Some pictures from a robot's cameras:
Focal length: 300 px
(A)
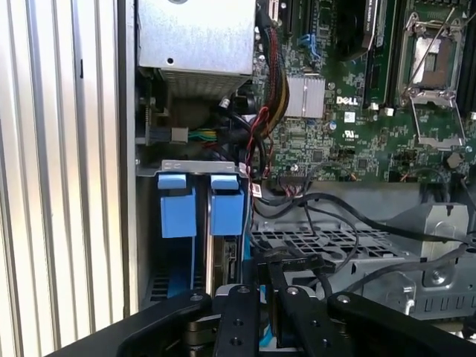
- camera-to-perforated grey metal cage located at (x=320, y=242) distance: 32 centimeters.
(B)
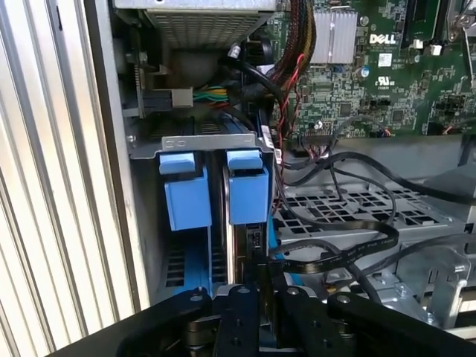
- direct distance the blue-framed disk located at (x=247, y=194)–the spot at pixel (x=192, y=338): 7 centimeters.
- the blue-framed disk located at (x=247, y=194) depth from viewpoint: 15 centimeters.
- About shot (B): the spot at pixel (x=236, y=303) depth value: 10 centimeters.
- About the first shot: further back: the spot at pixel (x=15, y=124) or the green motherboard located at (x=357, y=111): The green motherboard located at (x=357, y=111).
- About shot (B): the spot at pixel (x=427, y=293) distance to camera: 23 centimeters.
